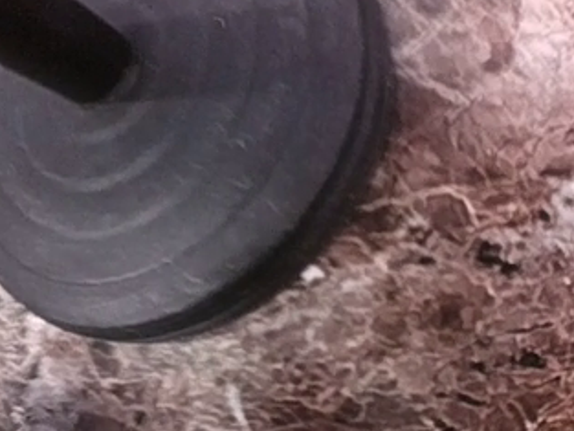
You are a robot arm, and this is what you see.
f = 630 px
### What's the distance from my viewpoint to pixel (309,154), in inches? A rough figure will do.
4 inches.

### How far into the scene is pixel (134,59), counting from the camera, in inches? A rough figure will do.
5 inches.

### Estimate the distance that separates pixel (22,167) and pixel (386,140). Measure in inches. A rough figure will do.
3 inches.

